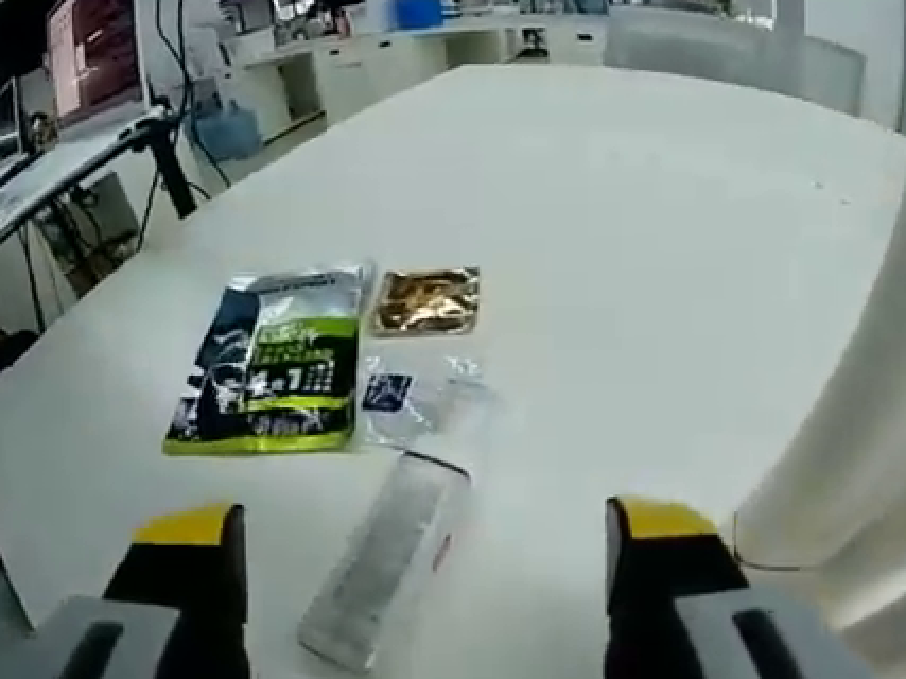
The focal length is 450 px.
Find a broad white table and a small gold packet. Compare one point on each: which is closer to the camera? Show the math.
Broad white table: at (641, 202), depth ≈ 33.6 cm
Small gold packet: at (429, 300), depth ≈ 27.5 cm
Compare the depths: 27.5 < 33.6
Closer to the camera: small gold packet
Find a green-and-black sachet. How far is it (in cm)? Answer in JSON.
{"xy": [266, 361], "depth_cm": 24.9}
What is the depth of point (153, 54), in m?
2.94
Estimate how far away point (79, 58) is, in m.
0.41
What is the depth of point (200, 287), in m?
0.34
